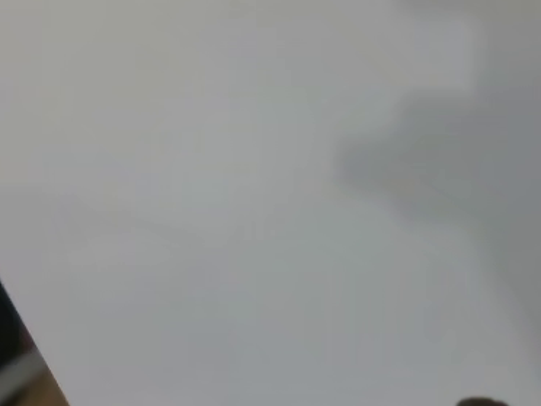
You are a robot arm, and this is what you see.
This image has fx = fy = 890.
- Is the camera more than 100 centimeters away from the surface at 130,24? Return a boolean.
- False
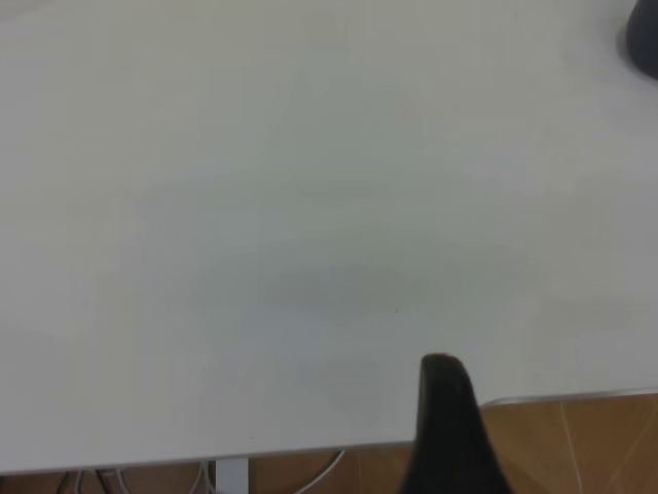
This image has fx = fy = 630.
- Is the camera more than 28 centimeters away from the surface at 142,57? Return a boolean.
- True
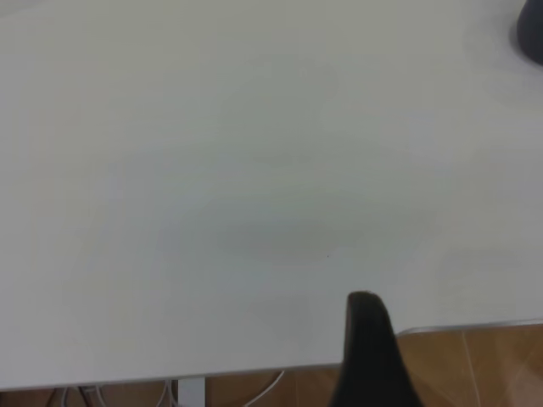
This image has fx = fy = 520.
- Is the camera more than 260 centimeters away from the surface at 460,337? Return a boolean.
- False
